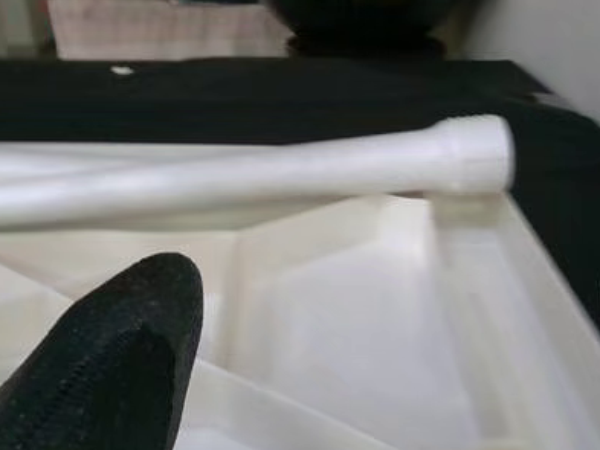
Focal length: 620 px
[request] what depth is the leg @ 241,173 at
(in millimetres) Roughly is fine.
[reply] That's 364 millimeters.
[request] Find the real distance, not the image one, between the leg @ 241,173 and the point at 258,156. (in millimetres) Roughly is fine.
[reply] It's about 16 millimeters.
[request] From this vantage point, how far off is the point at 258,156 in millimetres? Roughly is fine.
[reply] 372 millimeters or so.
